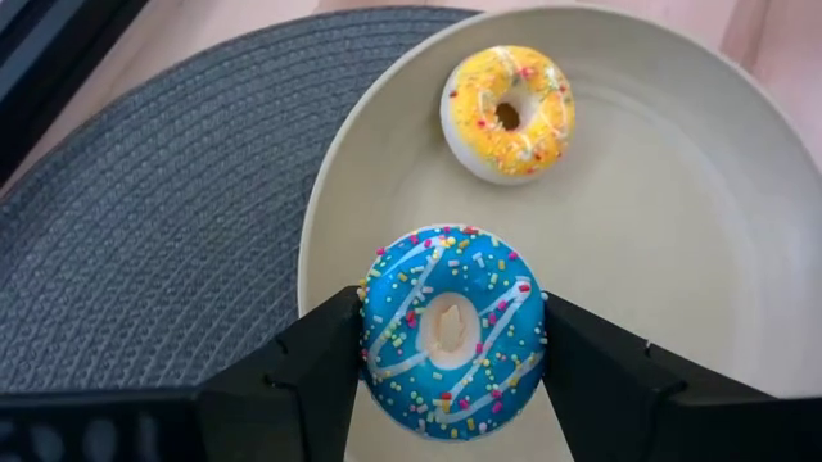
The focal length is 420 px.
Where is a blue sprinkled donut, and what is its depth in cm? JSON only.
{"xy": [452, 383], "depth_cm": 9.0}
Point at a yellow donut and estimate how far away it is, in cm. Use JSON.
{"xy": [506, 107], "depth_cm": 15.7}
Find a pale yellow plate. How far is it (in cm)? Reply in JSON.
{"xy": [663, 230], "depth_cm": 17.3}
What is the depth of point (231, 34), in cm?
17.6
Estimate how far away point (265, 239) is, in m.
0.16
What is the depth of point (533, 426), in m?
0.15
